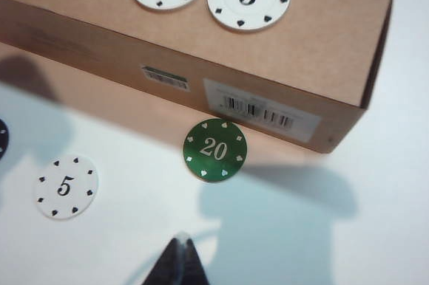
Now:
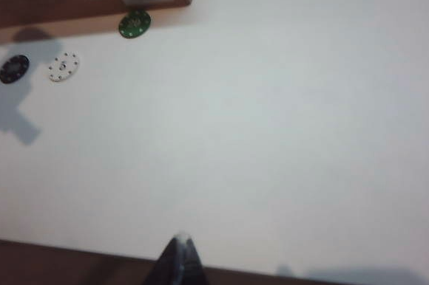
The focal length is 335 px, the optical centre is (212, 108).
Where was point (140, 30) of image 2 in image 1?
[224, 172]
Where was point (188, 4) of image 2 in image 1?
[328, 152]
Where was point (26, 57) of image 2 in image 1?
[5, 129]
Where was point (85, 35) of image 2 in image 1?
[119, 126]
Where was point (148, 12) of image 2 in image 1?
[244, 132]
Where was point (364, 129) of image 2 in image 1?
out of view
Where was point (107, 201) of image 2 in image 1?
out of view
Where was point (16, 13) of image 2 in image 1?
[5, 33]
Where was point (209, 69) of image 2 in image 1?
out of view
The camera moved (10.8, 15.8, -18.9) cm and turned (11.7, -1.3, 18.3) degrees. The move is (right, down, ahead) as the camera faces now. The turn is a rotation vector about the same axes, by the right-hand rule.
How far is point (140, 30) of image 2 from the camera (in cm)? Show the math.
In image 1: (224, 172)
Lens distortion: small
Without the rotation = (224, 172) rotated by (-11.7, 1.3, -18.3) degrees = (265, 237)
Disparity in y = 237 - 30 = 207 px
Pixels from centre = 237 - 108 = 129 px
Depth = (focal length * move down - pixels from centre * move ahead) / disparity = (335 * 15.8 - 129 * (-18.9)) / 207 = (5293 - (-2438.1)) / 207 = 7731.1 / 207 = 37.3 cm
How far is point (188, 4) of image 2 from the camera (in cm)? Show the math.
In image 1: (328, 152)
Lens distortion: small
Without the rotation = (328, 152) rotated by (-11.7, 1.3, -18.3) degrees = (360, 181)
Disparity in y = 181 - 4 = 177 px
Pixels from centre = 181 - 108 = 73 px
Depth = (focal length * move down - pixels from centre * move ahead) / disparity = (335 * 15.8 - 73 * (-18.9)) / 177 = (5293 - (-1379.7)) / 177 = 6672.7 / 177 = 37.7 cm
